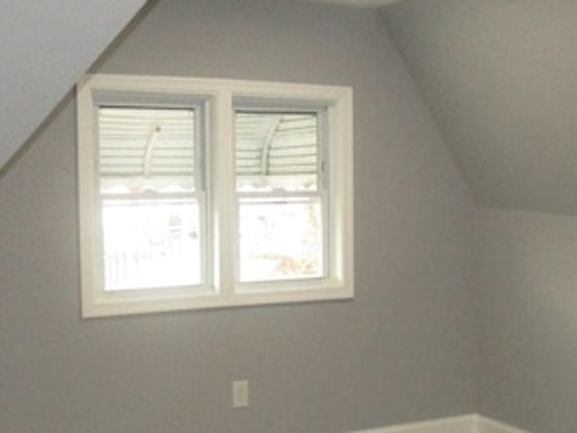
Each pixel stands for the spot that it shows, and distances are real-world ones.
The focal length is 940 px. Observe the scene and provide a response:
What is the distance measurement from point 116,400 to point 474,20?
2.39m

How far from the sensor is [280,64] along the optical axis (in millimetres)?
4677

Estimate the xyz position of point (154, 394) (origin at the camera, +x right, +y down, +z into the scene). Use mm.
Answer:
(-633, 845, 4459)

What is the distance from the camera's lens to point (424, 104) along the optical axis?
504 centimetres

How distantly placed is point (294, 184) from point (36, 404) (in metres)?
1.68

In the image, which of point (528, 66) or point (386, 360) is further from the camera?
point (386, 360)

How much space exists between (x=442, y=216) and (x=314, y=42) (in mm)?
1205

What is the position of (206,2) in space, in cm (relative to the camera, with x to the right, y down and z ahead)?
(-38, -101, 451)

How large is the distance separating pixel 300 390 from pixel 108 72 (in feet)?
6.03

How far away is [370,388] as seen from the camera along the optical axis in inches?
196

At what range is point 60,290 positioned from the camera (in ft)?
14.0

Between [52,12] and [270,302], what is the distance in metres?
2.95

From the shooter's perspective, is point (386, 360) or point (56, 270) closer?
point (56, 270)

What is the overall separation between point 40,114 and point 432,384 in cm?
350

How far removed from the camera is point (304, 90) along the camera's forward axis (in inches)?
186

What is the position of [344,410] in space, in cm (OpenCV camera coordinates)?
(30, 103, 491)

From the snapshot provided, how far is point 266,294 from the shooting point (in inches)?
185

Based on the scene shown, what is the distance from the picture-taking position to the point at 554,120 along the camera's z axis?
420cm

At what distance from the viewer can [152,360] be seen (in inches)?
175

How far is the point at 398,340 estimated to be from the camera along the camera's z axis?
505 cm
